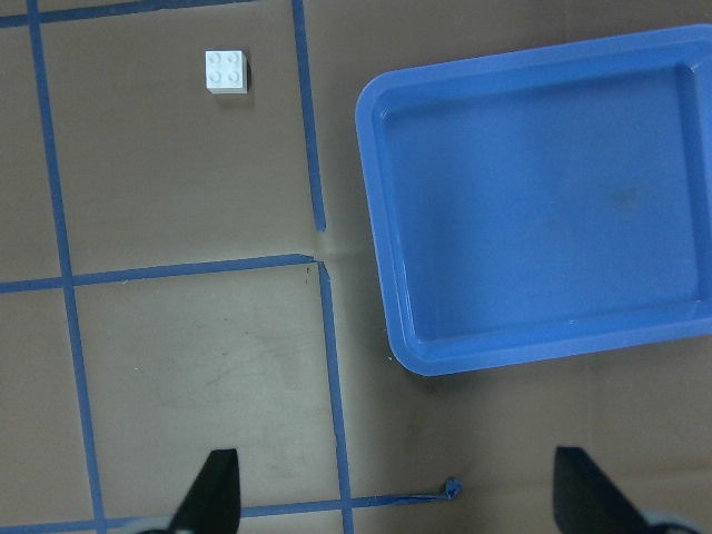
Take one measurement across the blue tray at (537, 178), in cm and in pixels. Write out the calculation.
Physical span: about 26.7 cm
Edges: (530, 50), (575, 353)
Span in pixels = sqrt((575 - 530)^2 + (353 - 50)^2) = 306 px
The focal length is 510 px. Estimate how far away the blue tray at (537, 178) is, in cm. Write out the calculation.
Depth = focal length * physical span / span in pixels = 510 * 26.7 / 306 = 44.5 cm
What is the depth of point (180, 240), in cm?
48.6
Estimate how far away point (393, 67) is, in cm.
47.4
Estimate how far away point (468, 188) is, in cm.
47.7
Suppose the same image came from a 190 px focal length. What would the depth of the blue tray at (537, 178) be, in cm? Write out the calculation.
Depth = focal length * physical span / span in pixels = 190 * 26.7 / 306 = 16.6 cm
